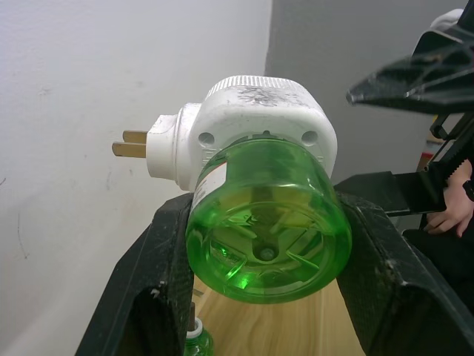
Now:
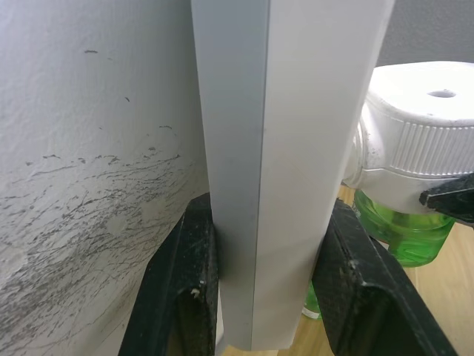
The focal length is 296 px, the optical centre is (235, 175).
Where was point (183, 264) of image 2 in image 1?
on the gripper
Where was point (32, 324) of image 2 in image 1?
out of view
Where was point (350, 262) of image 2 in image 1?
on the gripper
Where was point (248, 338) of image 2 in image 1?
out of view
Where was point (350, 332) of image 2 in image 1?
on the gripper
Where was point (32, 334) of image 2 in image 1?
out of view
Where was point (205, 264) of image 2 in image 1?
on the gripper
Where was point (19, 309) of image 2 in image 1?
out of view
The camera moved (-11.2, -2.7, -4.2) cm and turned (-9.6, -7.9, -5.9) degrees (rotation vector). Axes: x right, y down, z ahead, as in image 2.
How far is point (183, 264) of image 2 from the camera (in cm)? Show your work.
Match in image 1: it moves with the camera, so can't triangulate
Estimated depth ≈ 6.1 cm
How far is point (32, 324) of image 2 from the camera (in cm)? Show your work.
Match in image 1: out of view, so can't triangulate
Estimated depth ≈ 8.1 cm
